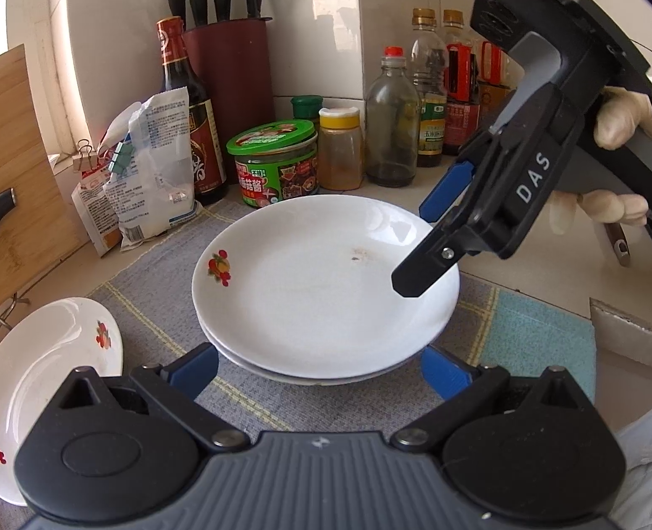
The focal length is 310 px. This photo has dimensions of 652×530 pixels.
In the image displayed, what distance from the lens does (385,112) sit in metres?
0.33

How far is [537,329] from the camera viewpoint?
0.648 ft

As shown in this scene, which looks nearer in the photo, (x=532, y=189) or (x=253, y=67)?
(x=532, y=189)

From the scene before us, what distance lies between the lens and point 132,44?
0.28 metres

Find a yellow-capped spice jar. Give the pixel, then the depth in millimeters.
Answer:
[338,153], 357 millimeters

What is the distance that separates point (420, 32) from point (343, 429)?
46.0 centimetres

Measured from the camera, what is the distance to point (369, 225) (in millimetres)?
261

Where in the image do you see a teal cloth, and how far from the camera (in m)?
(538, 338), 0.191 m

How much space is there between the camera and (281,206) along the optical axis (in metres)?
0.27

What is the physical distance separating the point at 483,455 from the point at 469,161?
20.5cm

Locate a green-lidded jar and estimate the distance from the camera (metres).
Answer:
[278, 166], 0.317 metres

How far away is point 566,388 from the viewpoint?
6.7 cm

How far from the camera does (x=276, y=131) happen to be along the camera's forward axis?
33.7cm

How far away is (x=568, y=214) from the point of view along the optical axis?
0.14 meters

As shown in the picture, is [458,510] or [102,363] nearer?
[458,510]

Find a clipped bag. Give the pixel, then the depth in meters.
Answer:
(152, 166), 0.291 meters

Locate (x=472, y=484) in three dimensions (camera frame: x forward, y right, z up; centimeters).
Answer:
(4.2, 2.7, -3.9)

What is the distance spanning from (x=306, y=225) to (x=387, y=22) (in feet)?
1.01

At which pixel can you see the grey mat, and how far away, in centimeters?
(155, 292), 25.2 centimeters

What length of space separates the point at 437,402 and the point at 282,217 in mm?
190

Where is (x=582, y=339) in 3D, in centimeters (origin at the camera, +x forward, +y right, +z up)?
(18.2, 20.6, -5.8)

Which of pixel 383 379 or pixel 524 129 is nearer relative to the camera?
pixel 524 129

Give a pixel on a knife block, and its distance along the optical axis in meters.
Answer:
(236,89), 0.348 meters
